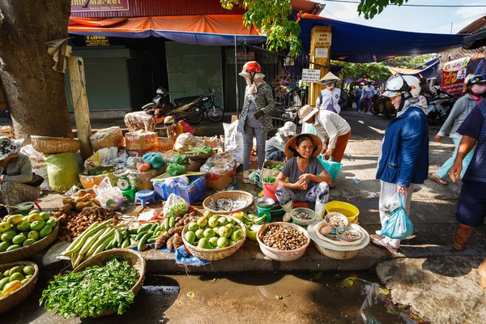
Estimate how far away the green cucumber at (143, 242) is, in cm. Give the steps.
Endpoints: (147, 232), (137, 250)
Physical size ≈ 24.5 cm
Size in pixels = √((147 − 137)² + (250 − 232)²) = 21 px
Focal length ≈ 260 px
Depth = focal length × physical size ÷ size in pixels = 260 × 24.5 ÷ 21 = 303.3 cm
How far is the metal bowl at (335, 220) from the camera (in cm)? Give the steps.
Endpoints: (325, 220), (348, 220)
Physical size ≈ 29.0 cm
Size in pixels = 348 − 325 = 23 px
Depth = focal length × physical size ÷ size in pixels = 260 × 29.0 ÷ 23 = 327.8 cm
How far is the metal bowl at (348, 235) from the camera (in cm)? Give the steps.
Endpoints: (336, 237), (362, 234)
Physical size ≈ 29.0 cm
Size in pixels = √((362 − 336)² + (237 − 234)²) = 26 px
Depth = focal length × physical size ÷ size in pixels = 260 × 29.0 ÷ 26 = 290.0 cm
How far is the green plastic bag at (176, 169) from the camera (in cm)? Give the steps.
Endpoints: (165, 170), (186, 170)
Physical size ≈ 34.9 cm
Size in pixels = 186 − 165 = 21 px
Depth = focal length × physical size ÷ size in pixels = 260 × 34.9 ÷ 21 = 432.1 cm
